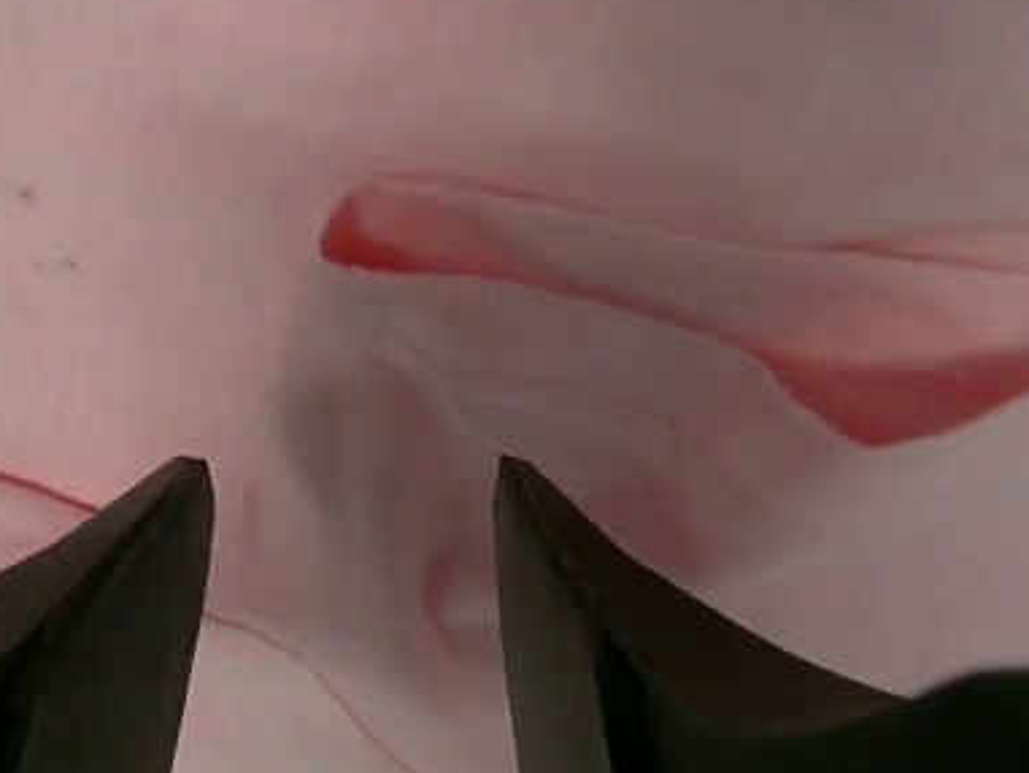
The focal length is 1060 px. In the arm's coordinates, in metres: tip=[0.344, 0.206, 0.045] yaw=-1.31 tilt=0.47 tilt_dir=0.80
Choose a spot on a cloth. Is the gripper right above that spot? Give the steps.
Cloth: at (714, 112)
Spot straight below the gripper: (401, 387)
Offset right in the picture ≈ 0.043 m
Offset up in the picture ≈ 0.049 m
Picture right, in the arm's axes = (cos(yaw), sin(yaw)) = (cos(-1.31), sin(-1.31)) = (0.258, -0.966)
Picture up, in the arm's axes = (-sin(yaw), cos(yaw)) = (0.966, 0.258)
Move = offset right × picture right + offset up × picture up = 0.043 × (0.258, -0.966) + 0.049 × (0.966, 0.258) = (0.058, -0.029) m
New position = tip + move = (0.344, 0.206) + (0.058, -0.029) = (0.402, 0.177) m
Length of the move = √(0.058² + (-0.029)²) = 0.065 m
Lined up (within 0.02 m)? 0.065 ≥ 0.02, so no
